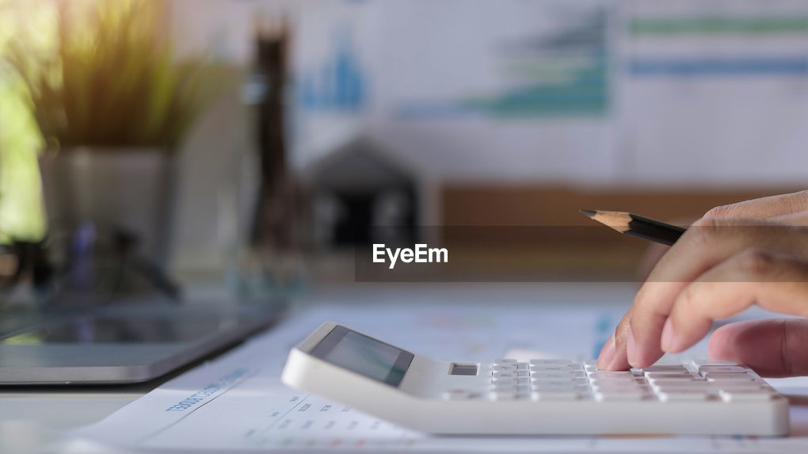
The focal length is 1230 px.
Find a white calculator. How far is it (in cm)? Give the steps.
Position in the image: (533, 391)
Edges: (282, 371), (785, 412)
Size in pixels = √((785 - 282)² + (412 - 371)²) = 505 px
Real size ≈ 16.6 cm
Depth = focal length · real size / size in pixels = 1230 · 16.6 / 505 = 40.4 cm
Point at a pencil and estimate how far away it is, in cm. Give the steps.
Position in the image: (637, 225)
Edges: (581, 211), (681, 234)
Size in pixels = √((681 - 581)² + (234 - 211)²) = 103 px
Real size ≈ 3.9 cm
Depth = focal length · real size / size in pixels = 1230 · 3.9 / 103 = 46.6 cm
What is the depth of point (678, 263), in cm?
42.8
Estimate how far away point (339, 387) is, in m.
0.397
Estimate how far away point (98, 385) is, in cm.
48.7
